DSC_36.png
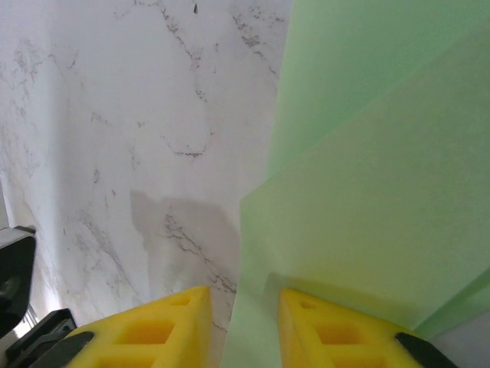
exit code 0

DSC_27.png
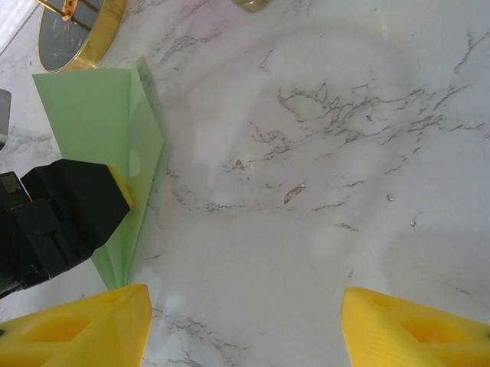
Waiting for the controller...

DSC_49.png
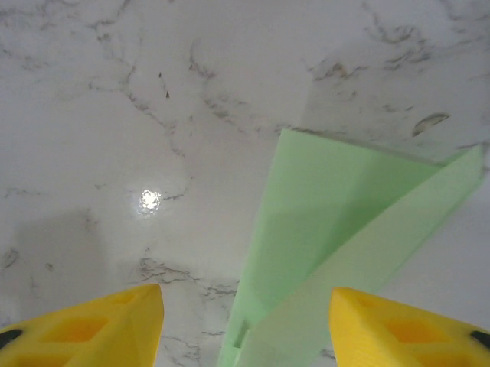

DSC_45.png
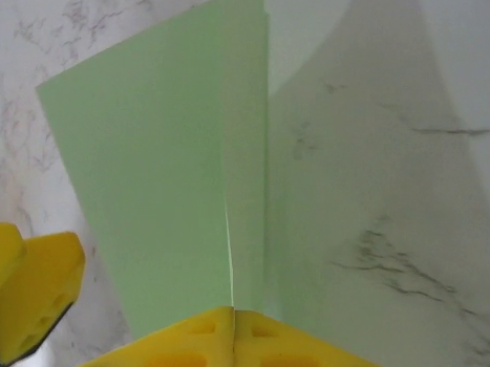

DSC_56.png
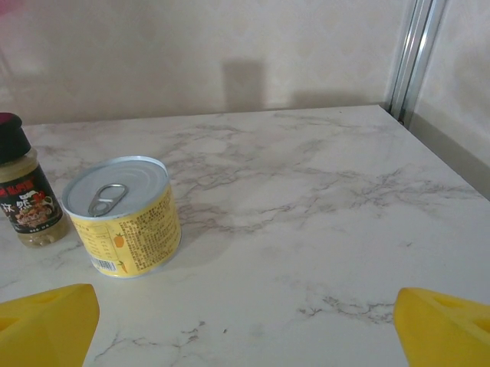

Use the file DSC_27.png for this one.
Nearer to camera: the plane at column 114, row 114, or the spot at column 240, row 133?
spot at column 240, row 133
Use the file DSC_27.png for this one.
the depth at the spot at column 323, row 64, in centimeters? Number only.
16.8
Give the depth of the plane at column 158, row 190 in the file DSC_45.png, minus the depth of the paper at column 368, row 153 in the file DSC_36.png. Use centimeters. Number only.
4.6
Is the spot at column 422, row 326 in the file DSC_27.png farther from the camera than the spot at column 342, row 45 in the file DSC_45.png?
No
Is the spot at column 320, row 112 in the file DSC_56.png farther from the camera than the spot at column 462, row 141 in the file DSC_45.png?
Yes
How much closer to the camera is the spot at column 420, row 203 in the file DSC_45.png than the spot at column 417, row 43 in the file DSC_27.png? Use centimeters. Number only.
3.5
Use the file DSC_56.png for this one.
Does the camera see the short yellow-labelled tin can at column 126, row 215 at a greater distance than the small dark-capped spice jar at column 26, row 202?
No
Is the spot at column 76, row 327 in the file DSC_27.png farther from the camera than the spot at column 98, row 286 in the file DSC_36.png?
No
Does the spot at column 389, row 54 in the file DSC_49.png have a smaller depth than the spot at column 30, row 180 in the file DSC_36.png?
Yes
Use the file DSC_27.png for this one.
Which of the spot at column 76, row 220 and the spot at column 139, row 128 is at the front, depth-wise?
spot at column 76, row 220
